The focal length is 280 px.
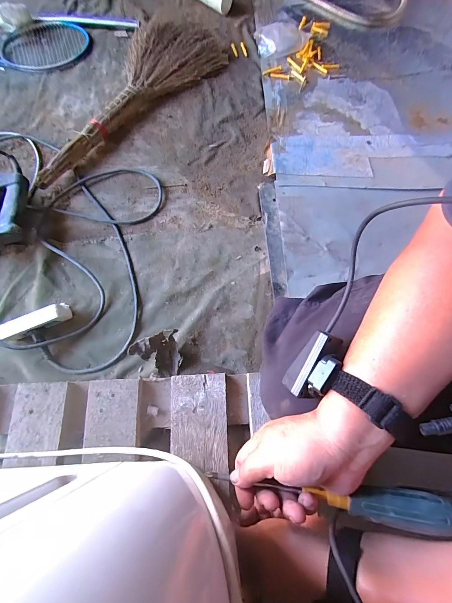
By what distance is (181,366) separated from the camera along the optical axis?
575 millimetres

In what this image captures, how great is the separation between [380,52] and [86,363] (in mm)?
1227

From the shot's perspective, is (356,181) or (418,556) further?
(356,181)

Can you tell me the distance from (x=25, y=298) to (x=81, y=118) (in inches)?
22.04

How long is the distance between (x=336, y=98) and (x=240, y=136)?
309mm

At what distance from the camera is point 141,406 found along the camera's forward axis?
0.448 m

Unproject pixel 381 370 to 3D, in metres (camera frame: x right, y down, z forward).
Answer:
(0.131, 0.058, 0.238)

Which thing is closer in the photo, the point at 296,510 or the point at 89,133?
the point at 296,510

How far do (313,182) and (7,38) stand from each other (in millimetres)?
1050

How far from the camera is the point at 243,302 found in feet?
2.074

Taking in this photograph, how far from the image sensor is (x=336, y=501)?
26.6 centimetres

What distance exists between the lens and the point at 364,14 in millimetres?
928

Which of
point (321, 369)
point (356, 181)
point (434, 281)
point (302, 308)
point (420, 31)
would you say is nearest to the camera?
point (434, 281)

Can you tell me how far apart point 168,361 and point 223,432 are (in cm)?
20.5

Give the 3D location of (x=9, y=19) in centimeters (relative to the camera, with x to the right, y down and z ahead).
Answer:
(-66.8, -87.0, 87.0)

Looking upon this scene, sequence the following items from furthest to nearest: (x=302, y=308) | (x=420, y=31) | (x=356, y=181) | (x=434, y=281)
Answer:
(x=420, y=31)
(x=356, y=181)
(x=302, y=308)
(x=434, y=281)

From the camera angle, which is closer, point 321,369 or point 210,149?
point 321,369

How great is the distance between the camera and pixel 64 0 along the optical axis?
1.005m

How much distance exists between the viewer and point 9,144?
0.778 m

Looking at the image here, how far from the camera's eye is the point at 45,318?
0.566 m

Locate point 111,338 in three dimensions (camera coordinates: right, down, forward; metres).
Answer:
(-0.246, 0.080, 0.608)

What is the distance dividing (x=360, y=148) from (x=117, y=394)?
2.730ft

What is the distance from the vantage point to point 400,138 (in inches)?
30.25
